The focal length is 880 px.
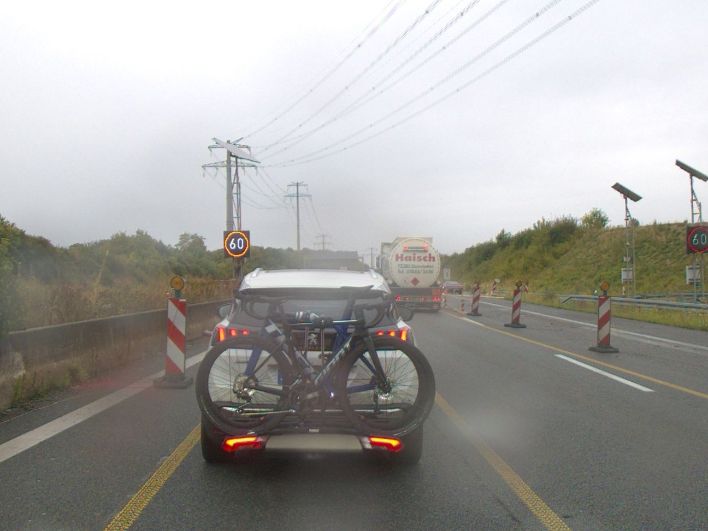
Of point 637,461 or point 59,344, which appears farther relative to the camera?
point 59,344

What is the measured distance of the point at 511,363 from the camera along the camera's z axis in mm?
16289

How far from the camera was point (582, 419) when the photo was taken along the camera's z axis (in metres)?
9.81

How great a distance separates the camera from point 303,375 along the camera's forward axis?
21.2 feet

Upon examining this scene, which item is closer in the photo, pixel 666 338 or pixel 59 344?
pixel 59 344

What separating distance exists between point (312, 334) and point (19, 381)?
534 centimetres

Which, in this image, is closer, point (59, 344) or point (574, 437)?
point (574, 437)

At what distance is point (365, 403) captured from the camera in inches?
260

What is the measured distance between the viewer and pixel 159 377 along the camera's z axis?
1321cm

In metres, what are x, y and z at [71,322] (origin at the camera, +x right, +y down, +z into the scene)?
(-4.36, 0.84, 13.52)

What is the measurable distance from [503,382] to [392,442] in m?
7.59

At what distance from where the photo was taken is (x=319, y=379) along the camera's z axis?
19.8ft

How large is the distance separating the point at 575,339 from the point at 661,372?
8223mm

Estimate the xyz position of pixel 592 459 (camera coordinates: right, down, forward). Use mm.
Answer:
(2042, 1588, 7579)

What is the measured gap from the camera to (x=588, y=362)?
16.4 m

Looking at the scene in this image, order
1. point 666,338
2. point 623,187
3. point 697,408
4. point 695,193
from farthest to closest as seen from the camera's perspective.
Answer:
point 623,187 → point 695,193 → point 666,338 → point 697,408

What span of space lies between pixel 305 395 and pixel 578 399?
21.0 ft

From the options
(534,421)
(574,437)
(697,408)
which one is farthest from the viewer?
(697,408)

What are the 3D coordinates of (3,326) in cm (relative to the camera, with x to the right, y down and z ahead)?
(-391, 65, 977)

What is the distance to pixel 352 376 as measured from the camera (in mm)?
6081

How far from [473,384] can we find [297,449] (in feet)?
24.0

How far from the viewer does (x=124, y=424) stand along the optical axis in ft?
29.8

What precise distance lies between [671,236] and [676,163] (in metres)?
42.1
